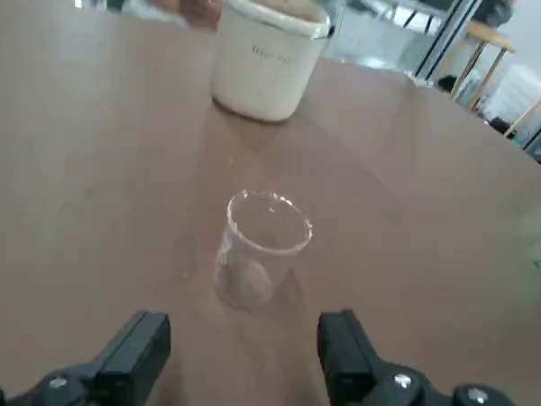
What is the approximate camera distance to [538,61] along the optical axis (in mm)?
3031

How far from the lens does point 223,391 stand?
0.212m

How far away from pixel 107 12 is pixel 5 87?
1.031ft

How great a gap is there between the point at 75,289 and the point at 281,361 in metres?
0.148

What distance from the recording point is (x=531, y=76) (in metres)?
2.996

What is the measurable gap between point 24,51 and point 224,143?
10.91 inches

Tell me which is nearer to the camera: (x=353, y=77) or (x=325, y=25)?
(x=325, y=25)

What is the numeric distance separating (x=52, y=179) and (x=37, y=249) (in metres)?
0.075

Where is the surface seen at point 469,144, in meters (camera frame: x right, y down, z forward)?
(0.372, -0.109, 0.651)

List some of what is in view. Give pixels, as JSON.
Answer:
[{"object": "measuring cup", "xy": [252, 259]}]

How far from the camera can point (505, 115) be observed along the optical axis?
3082 millimetres

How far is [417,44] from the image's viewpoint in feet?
8.212

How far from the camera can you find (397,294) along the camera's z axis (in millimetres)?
315

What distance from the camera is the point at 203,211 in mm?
320

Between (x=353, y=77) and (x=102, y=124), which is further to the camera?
(x=353, y=77)

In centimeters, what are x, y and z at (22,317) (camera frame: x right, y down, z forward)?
(-15.1, 6.9, 20.8)

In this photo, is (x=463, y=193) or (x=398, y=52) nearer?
(x=463, y=193)

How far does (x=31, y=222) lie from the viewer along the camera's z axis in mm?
258
